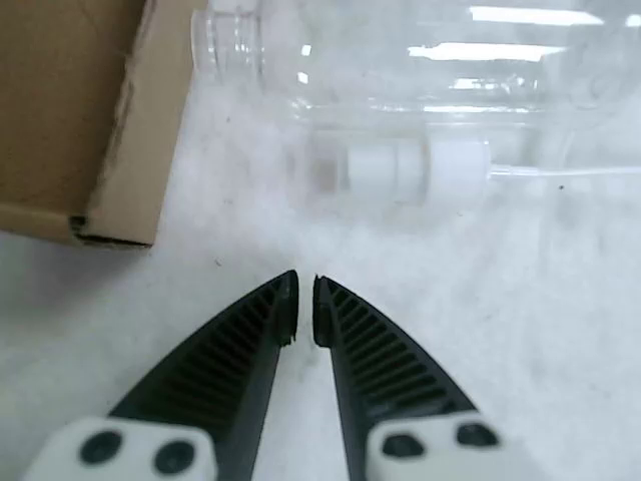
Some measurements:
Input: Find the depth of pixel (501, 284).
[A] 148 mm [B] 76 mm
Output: A
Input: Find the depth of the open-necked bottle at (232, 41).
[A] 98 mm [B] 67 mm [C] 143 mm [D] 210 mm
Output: C
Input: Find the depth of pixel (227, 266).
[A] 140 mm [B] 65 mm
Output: A
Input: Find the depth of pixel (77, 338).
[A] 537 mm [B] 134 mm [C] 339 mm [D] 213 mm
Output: B
